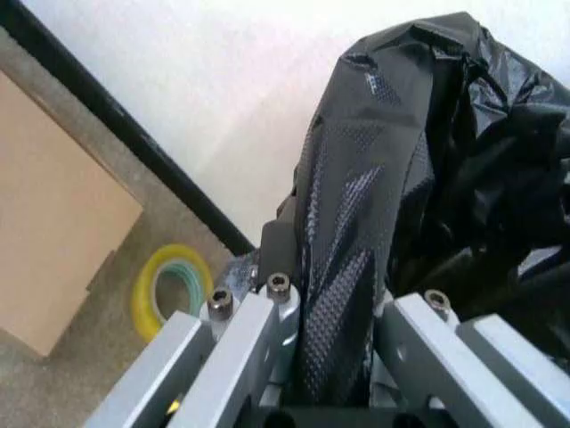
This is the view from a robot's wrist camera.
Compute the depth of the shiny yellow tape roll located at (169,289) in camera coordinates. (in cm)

48.6 centimetres

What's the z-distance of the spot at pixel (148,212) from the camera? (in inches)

19.3 inches

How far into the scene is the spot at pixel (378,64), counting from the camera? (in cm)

11.0 centimetres

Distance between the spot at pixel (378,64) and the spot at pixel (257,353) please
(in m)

0.090 metres

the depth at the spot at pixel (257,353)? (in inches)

2.8 inches

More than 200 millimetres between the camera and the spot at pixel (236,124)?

yes

